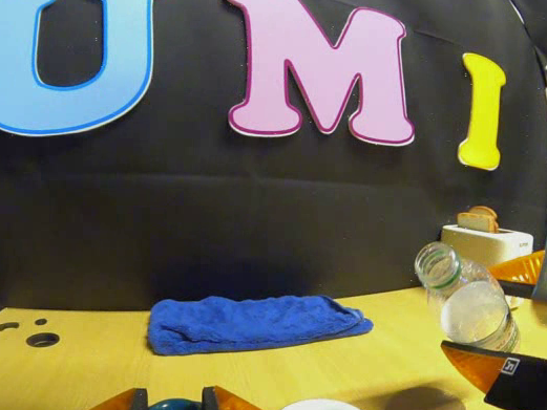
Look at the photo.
- Can the camera see the table right now? Return a boolean.
- True
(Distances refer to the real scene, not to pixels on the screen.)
- Give me the direct distance from pixel [71, 264] to pixel [119, 347]. Reply in plain English.
- Roughly 18.6 centimetres.
